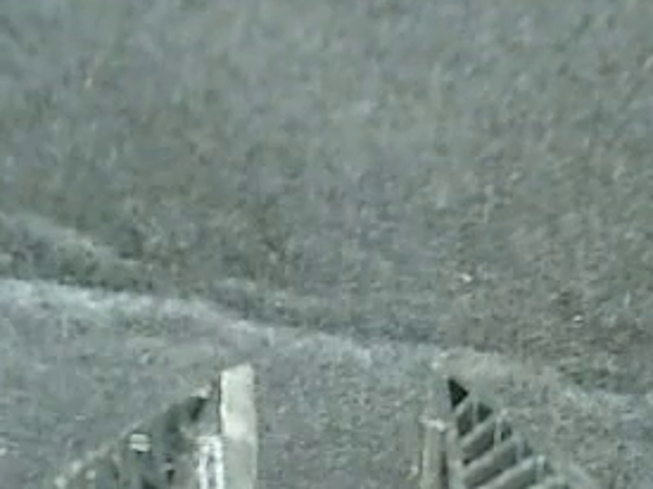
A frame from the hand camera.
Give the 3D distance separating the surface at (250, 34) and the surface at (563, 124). ~42mm
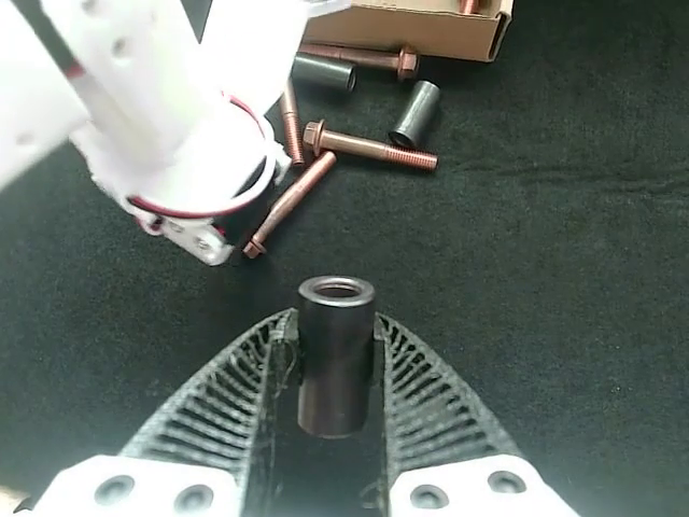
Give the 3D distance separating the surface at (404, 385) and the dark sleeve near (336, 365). ~22mm
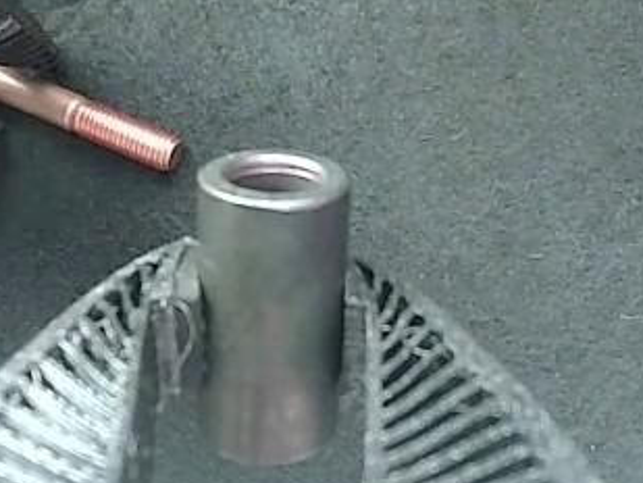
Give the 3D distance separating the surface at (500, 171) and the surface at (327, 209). ~107mm
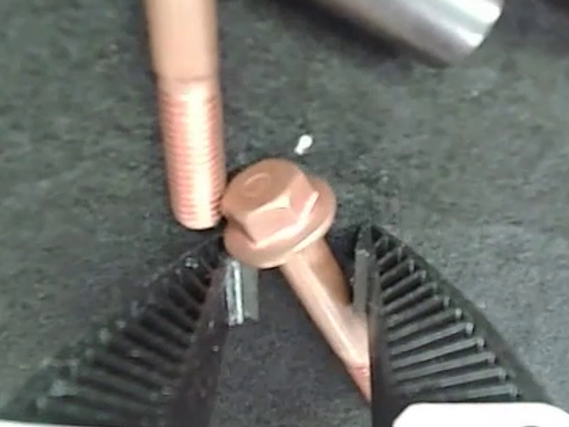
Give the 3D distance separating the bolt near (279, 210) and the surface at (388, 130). ~26mm
